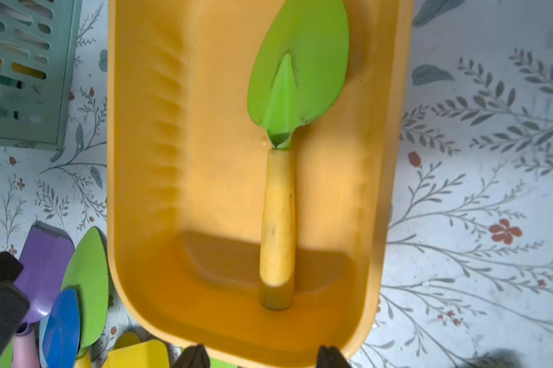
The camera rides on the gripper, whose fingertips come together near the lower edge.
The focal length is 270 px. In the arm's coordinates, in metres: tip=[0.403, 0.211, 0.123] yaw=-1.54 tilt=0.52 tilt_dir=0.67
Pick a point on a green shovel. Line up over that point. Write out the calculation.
Green shovel: at (277, 203)
Spot straight below the gripper: (314, 273)
Error right in the image ≈ -0.021 m
Error up in the image ≈ 0.049 m
Image right, in the arm's axes = (cos(yaw), sin(yaw)) = (cos(-1.54), sin(-1.54)) = (0.031, -1.000)
Image up, in the arm's axes = (-sin(yaw), cos(yaw)) = (1.000, 0.031)
Move = error right * image right + error up * image up = -0.021 * (0.031, -1.000) + 0.049 * (1.000, 0.031) = (0.048, 0.023) m
Target = tip + move = (0.403, 0.211) + (0.048, 0.023) = (0.451, 0.234) m
Length of the move = sqrt(0.048^2 + 0.023^2) = 0.053 m
Already lined up (within 0.02 m)? 0.053 >= 0.02, so no
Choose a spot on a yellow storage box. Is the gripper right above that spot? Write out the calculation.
Yellow storage box: at (147, 177)
Spot straight below the gripper: (314, 273)
Error right in the image ≈ -0.114 m
Error up in the image ≈ 0.065 m
Image right, in the arm's axes = (cos(yaw), sin(yaw)) = (cos(-1.54), sin(-1.54)) = (0.031, -1.000)
Image up, in the arm's axes = (-sin(yaw), cos(yaw)) = (1.000, 0.031)
Move = error right * image right + error up * image up = -0.114 * (0.031, -1.000) + 0.065 * (1.000, 0.031) = (0.061, 0.116) m
Target = tip + move = (0.403, 0.211) + (0.061, 0.116) = (0.464, 0.327) m
Length of the move = sqrt(0.061^2 + 0.116^2) = 0.131 m
Lined up (within 0.02 m)? 0.131 >= 0.02, so no
